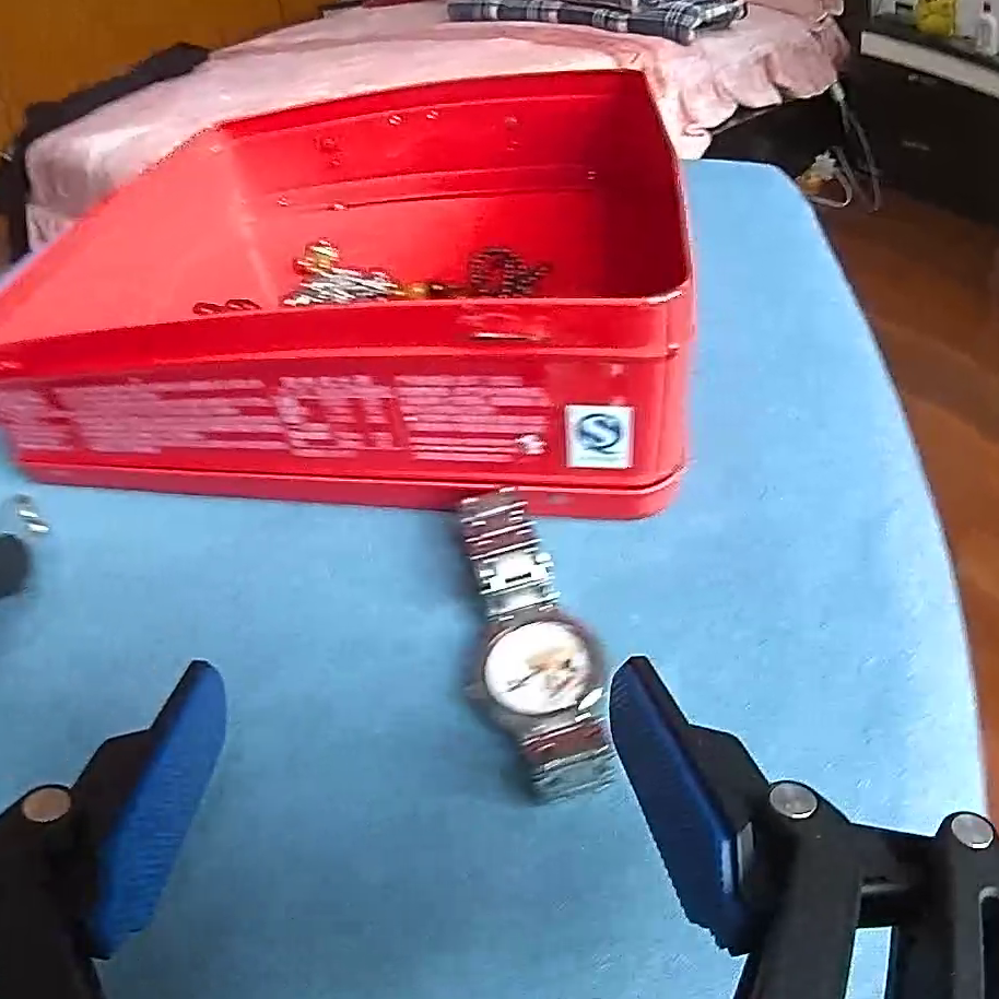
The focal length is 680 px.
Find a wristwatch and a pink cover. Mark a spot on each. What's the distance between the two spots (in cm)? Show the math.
Wristwatch: at (541, 667), depth ≈ 14.1 cm
Pink cover: at (773, 56), depth ≈ 116.5 cm
Gap across the image ≈ 133.1 cm
Depth gap = 116.5 - 14.1 = 102.4 cm
Distance = sqrt(gap across the image^2 + depth gap^2) = sqrt(133.1^2 + 102.4^2) = 167.9 cm
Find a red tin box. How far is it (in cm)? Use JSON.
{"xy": [554, 396], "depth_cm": 15.1}
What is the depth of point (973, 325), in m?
0.959
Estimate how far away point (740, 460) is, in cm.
18.3
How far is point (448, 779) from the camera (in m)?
0.138
